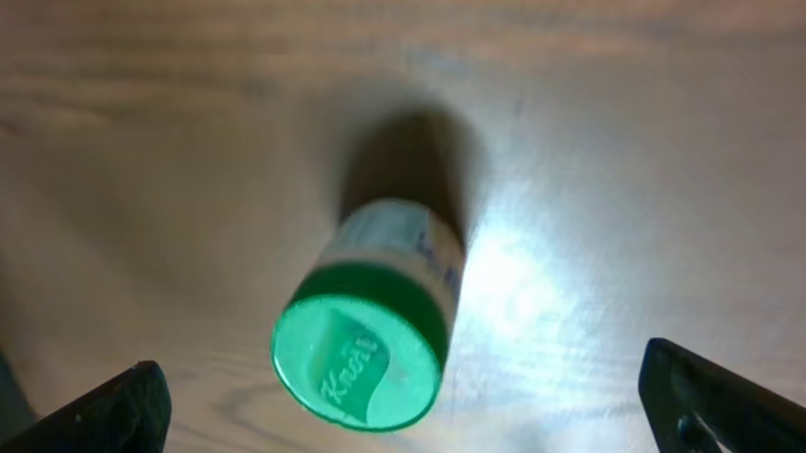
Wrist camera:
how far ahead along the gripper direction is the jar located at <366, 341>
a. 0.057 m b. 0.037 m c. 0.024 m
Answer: a
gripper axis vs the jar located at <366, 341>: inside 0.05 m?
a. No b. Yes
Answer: b
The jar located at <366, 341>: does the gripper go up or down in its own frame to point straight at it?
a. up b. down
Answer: b
